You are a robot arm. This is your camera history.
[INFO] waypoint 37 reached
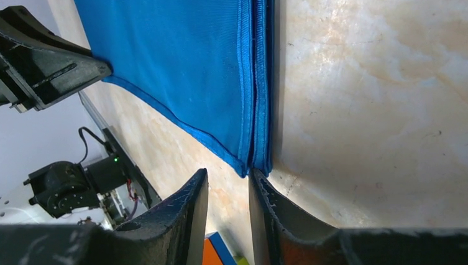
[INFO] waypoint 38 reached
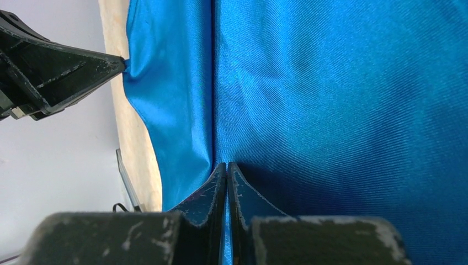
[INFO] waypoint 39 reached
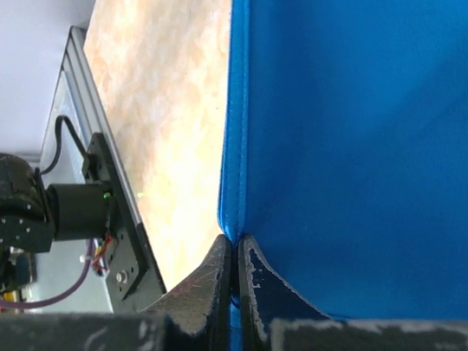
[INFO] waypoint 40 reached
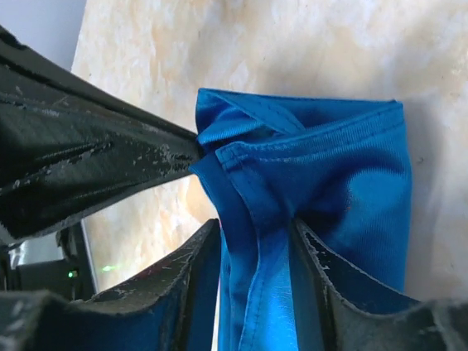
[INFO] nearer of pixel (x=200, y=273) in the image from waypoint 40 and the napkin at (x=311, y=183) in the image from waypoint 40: pixel (x=200, y=273) in the image from waypoint 40
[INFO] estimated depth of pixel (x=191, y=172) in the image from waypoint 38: 0.201 metres
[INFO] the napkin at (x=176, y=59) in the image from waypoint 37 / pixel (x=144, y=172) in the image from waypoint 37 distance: 0.314 metres
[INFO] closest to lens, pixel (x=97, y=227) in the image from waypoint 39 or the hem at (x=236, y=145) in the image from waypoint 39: the hem at (x=236, y=145) in the image from waypoint 39
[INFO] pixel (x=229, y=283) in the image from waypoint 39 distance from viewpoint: 0.093 metres
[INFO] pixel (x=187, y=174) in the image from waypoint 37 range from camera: 0.269 metres
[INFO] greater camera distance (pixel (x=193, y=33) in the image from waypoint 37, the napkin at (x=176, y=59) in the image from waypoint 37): the napkin at (x=176, y=59) in the image from waypoint 37
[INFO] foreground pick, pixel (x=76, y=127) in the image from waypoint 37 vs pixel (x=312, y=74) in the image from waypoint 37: pixel (x=312, y=74) in the image from waypoint 37
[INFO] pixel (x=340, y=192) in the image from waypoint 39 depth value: 0.159 metres
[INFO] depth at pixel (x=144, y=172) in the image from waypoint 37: 0.450 metres
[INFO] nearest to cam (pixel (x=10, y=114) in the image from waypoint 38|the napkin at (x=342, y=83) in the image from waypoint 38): the napkin at (x=342, y=83) in the image from waypoint 38
